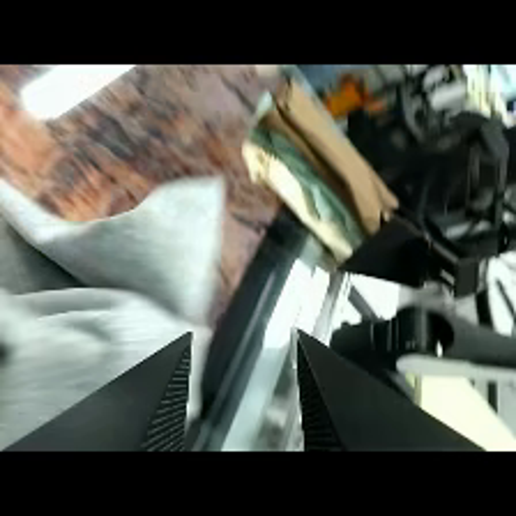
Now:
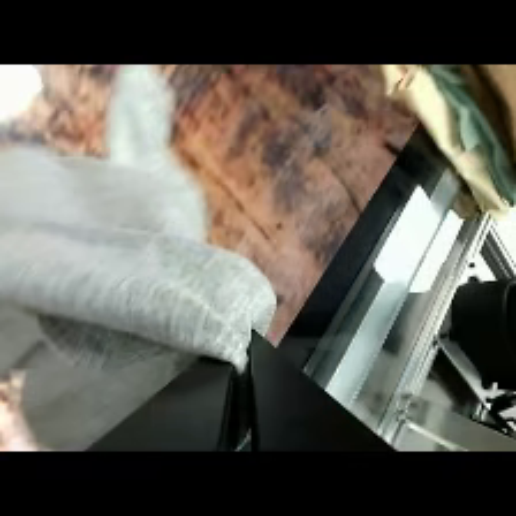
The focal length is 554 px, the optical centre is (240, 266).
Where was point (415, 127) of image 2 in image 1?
[279, 206]
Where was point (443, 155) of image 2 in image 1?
[305, 226]
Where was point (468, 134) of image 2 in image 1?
[323, 209]
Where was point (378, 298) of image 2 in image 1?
[268, 349]
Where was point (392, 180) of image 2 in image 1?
[265, 250]
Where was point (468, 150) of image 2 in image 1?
[325, 221]
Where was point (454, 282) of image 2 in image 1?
[330, 330]
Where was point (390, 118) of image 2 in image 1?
[258, 197]
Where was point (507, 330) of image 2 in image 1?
[378, 363]
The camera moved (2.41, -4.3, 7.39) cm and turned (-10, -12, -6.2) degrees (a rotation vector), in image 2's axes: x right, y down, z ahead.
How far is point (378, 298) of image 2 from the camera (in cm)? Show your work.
Match in image 1: (268, 349)
Lens distortion: small
Corrected for the turn = (268, 349) rotated by (10, 12, 6.2) degrees = (382, 262)
Shift in y = 262 − 298 = -36 px
Pixels from centre = 262 − 266 = -4 px
Depth = (focal length × move down − pixels from centre × move ahead) ÷ shift = (554 × (-4.3) − (-4) × 7.39) ÷ (-36) = (-2382.2 − (-29.56)) ÷ (-36) = -2352.64 ÷ (-36) = 65.4 cm
